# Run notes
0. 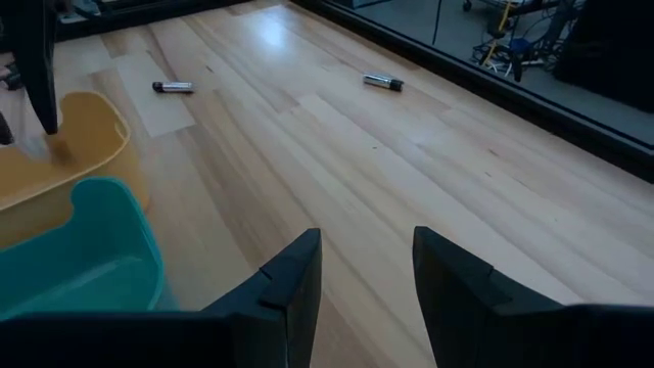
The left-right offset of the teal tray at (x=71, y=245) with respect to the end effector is 0.153 metres to the left.
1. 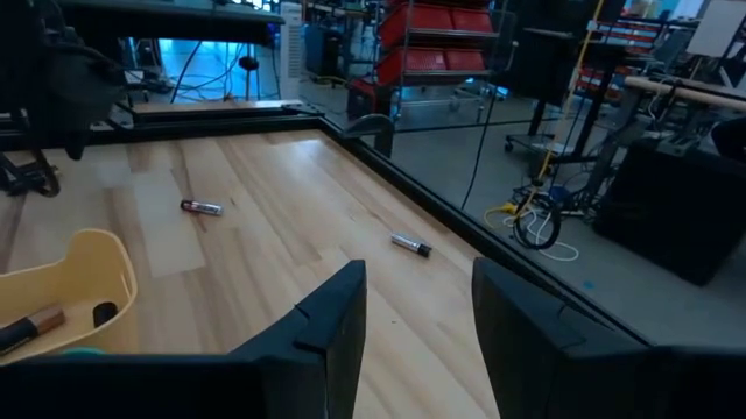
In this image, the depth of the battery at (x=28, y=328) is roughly 0.238 metres.
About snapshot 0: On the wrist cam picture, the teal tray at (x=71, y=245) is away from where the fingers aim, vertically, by 0.039 metres down.
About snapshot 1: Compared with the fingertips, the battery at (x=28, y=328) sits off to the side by 0.229 metres to the left.
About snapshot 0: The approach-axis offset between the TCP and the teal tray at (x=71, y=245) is 0.062 metres.
